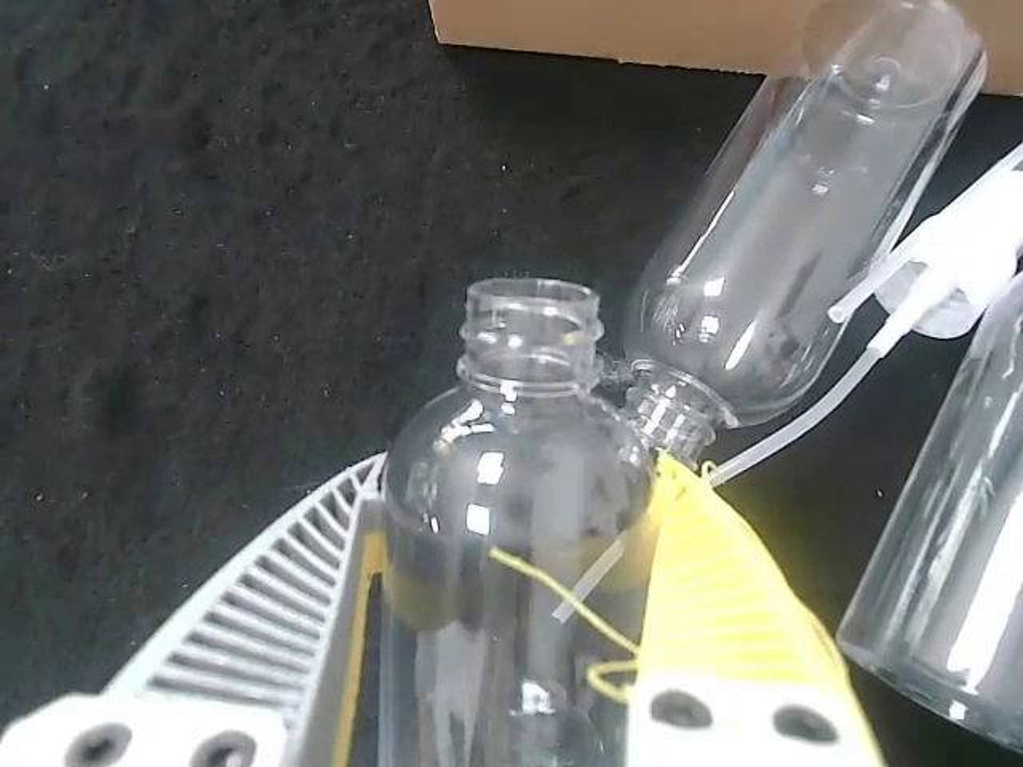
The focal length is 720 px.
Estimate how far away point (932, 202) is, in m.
0.177
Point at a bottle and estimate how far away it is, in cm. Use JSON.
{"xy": [517, 464], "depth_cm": 10.6}
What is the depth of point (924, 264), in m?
0.151
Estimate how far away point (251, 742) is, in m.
0.071
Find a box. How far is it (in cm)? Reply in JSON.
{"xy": [732, 35], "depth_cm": 17.4}
